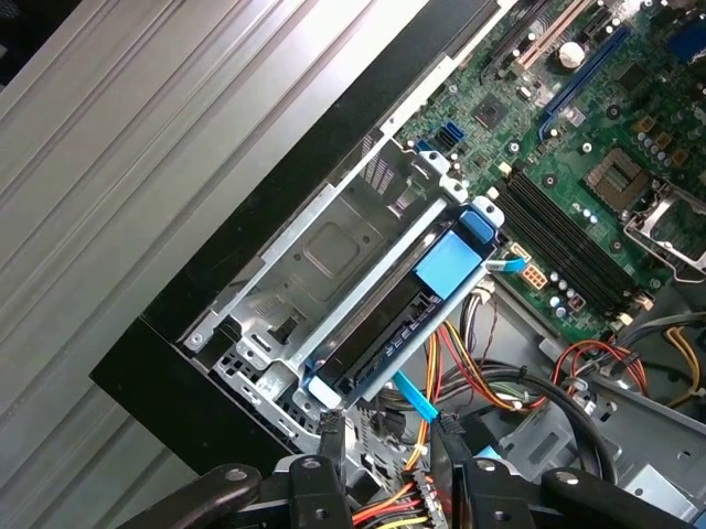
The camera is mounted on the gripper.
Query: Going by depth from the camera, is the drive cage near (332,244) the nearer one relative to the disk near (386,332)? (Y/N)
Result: N
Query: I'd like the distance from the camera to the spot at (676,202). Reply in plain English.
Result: The spot at (676,202) appears at a camera distance of 345 mm.
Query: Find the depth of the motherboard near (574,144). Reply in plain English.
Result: The z-distance from the camera to the motherboard near (574,144) is 347 mm.
